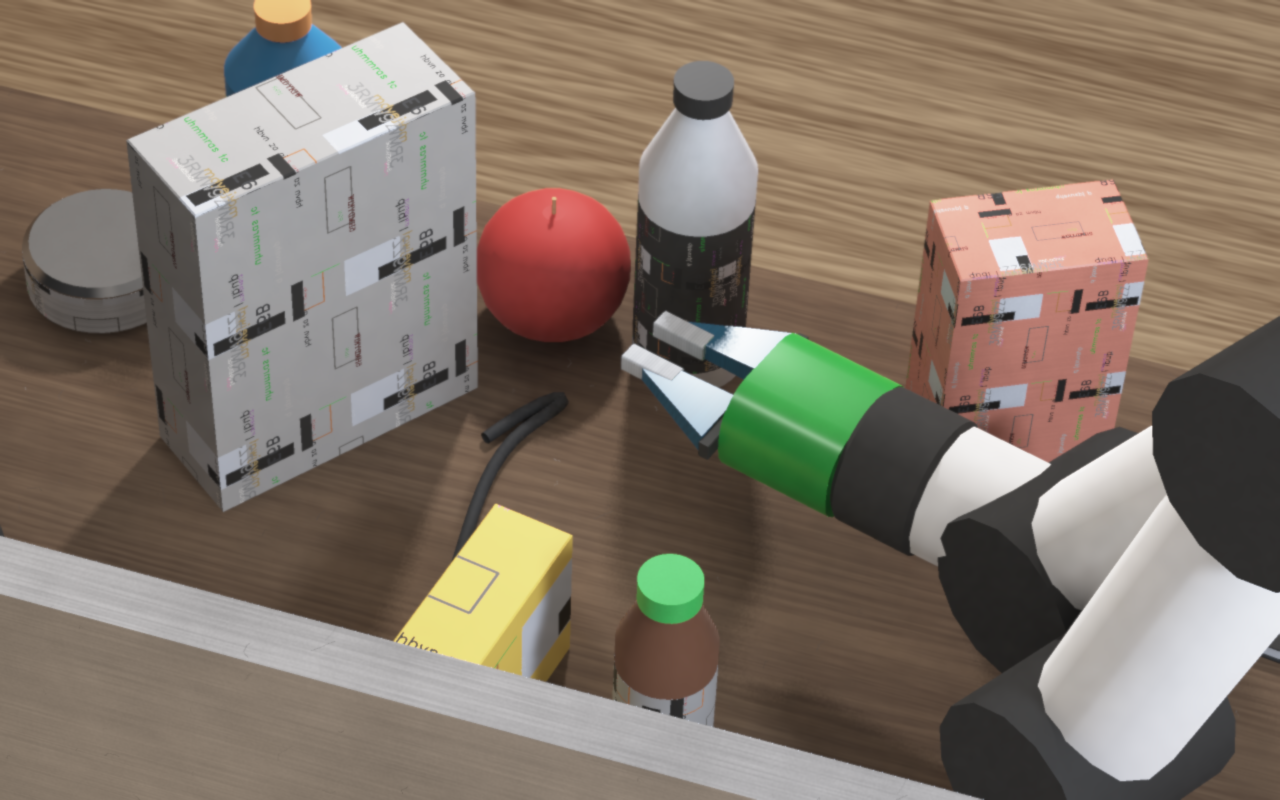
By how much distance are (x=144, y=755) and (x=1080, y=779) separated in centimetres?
52.4

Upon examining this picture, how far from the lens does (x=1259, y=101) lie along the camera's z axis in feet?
10.25

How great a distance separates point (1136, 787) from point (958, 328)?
0.28 meters

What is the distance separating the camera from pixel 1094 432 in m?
1.64

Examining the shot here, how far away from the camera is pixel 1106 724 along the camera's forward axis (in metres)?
1.33

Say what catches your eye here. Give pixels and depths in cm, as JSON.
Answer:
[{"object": "can", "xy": [86, 263], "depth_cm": 171.4}, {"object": "bottle", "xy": [695, 218], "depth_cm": 161.7}]

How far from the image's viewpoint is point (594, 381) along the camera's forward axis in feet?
5.62

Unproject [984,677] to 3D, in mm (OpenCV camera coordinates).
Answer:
(170, 137, 1583)

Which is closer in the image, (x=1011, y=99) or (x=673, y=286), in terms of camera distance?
(x=673, y=286)

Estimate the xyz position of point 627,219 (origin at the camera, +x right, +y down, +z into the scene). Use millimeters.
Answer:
(-12, -168, 2982)

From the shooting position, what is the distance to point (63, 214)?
1740 millimetres

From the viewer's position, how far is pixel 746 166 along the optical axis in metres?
1.62

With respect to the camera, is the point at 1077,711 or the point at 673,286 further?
the point at 673,286

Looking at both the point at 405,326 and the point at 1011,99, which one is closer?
the point at 405,326

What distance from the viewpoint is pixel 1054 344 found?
5.188 ft

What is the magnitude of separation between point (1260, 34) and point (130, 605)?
244.0cm

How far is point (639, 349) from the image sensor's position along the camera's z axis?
1569 mm

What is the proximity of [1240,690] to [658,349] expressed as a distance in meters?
0.35
